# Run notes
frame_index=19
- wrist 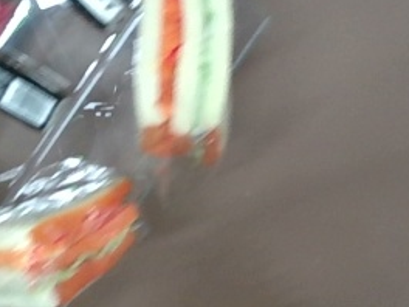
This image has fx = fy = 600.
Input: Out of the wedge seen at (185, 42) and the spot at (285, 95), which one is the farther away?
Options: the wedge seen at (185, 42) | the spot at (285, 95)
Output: the spot at (285, 95)
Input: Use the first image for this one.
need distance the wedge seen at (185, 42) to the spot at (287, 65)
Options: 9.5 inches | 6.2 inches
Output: 9.5 inches
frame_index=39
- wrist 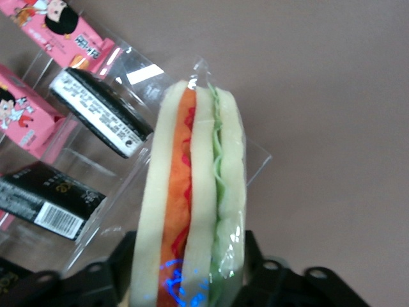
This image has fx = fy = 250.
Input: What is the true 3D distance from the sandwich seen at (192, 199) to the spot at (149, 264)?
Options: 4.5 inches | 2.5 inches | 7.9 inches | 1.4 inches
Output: 1.4 inches
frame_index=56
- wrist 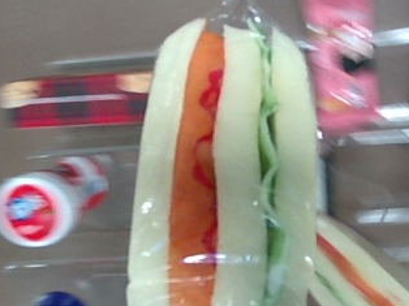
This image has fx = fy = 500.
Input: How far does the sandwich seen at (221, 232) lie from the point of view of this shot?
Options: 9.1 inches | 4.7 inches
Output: 4.7 inches
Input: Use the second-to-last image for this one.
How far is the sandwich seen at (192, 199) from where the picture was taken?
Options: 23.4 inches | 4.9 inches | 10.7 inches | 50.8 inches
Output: 4.9 inches
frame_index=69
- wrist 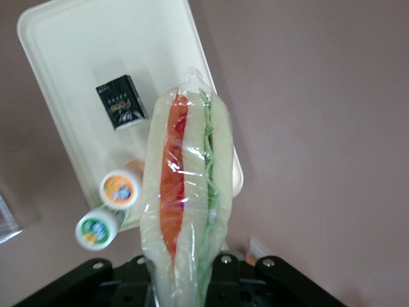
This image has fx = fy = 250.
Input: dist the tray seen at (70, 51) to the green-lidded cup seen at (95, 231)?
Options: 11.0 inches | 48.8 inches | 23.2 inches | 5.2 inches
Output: 11.0 inches
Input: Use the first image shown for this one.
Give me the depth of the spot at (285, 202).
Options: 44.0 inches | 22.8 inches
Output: 22.8 inches
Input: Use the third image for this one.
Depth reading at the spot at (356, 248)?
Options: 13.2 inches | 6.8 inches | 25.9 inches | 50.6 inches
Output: 13.2 inches
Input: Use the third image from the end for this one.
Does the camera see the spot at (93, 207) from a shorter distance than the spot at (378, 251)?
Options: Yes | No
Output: Yes
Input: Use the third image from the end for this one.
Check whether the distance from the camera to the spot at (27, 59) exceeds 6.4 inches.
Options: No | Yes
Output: Yes
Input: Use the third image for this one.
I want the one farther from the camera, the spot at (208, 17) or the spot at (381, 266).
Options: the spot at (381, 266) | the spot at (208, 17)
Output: the spot at (208, 17)
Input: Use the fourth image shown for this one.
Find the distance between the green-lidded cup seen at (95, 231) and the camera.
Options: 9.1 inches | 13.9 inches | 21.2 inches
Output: 13.9 inches
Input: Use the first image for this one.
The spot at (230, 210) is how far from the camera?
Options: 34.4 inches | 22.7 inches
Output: 22.7 inches
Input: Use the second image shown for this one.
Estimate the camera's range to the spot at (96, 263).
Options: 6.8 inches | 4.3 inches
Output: 4.3 inches
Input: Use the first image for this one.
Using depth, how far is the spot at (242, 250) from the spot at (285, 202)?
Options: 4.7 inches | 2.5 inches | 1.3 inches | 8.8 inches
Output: 2.5 inches
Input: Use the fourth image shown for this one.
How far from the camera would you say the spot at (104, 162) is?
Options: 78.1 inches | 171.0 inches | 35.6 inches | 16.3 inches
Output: 16.3 inches
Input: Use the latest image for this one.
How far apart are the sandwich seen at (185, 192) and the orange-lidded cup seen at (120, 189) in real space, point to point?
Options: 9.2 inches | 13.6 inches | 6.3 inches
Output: 9.2 inches
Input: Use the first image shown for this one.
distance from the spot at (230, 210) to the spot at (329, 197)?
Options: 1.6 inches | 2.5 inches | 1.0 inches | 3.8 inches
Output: 3.8 inches
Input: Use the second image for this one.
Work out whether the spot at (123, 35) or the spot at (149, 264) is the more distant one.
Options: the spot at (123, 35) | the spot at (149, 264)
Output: the spot at (123, 35)
